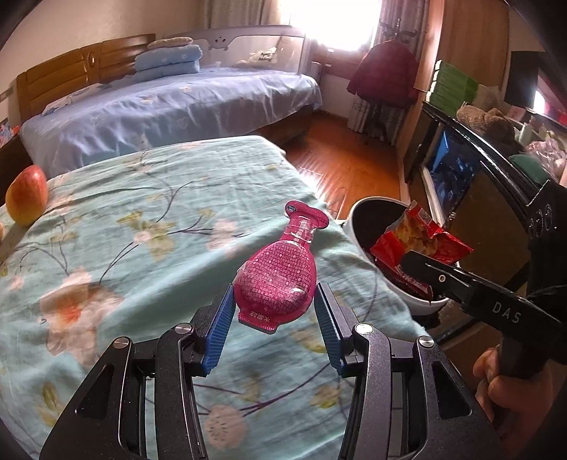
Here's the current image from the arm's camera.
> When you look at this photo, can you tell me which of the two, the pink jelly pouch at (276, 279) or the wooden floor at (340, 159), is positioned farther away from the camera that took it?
My answer is the wooden floor.
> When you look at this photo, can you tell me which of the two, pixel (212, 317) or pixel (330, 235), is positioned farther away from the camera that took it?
My answer is pixel (330, 235).
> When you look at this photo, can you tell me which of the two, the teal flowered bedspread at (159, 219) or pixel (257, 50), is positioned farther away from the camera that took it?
My answer is pixel (257, 50).
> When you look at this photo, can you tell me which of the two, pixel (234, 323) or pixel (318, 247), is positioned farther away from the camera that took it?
My answer is pixel (318, 247).
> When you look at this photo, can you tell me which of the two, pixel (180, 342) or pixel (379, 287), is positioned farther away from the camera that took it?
My answer is pixel (379, 287).
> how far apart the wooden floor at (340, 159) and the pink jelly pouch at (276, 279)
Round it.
It's about 62 in.
